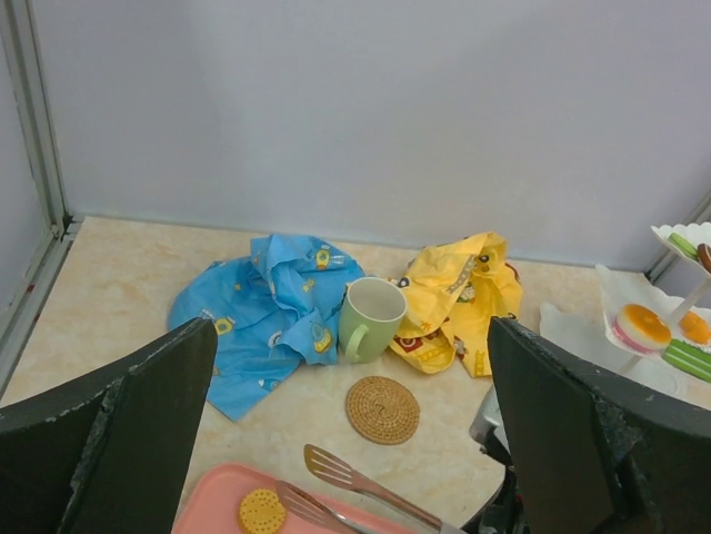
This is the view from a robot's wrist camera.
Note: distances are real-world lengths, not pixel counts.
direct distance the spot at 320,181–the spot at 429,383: 15 inches
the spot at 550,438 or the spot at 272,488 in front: the spot at 550,438
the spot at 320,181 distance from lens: 32 inches
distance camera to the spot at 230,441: 21 inches
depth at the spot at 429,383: 27 inches
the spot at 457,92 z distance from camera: 29 inches
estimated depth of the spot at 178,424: 5 inches
